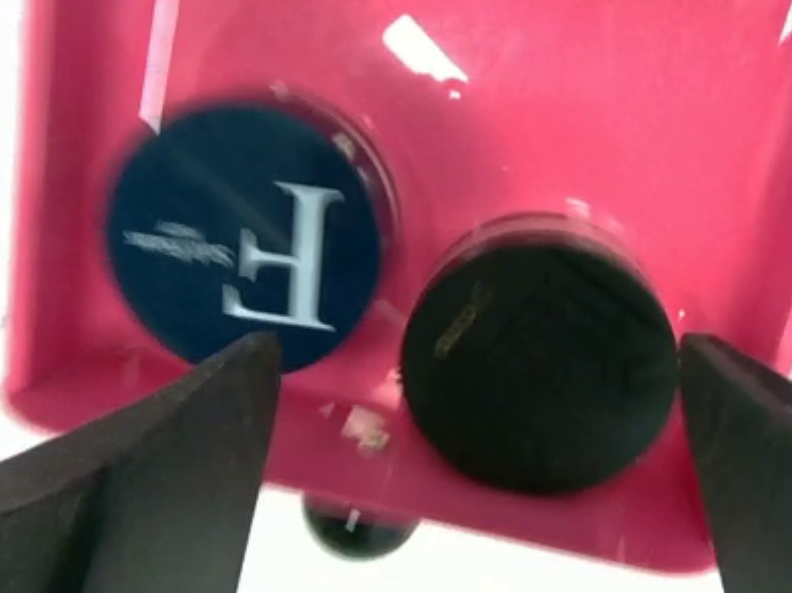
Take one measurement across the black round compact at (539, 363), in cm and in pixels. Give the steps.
True span ≈ 5.6 cm
Opposite edges: (539, 243), (539, 495)
Apparent span = 495 - 243 = 252 px
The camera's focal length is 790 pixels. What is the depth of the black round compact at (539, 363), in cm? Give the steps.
Depth = focal length · true span / apparent span = 790 · 5.6 / 252 = 17.6 cm
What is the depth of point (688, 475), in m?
0.192
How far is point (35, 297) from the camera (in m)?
0.174
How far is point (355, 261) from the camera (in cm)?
16.8
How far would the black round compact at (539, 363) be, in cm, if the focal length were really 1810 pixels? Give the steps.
Depth = focal length · true span / apparent span = 1810 · 5.6 / 252 = 40.2 cm
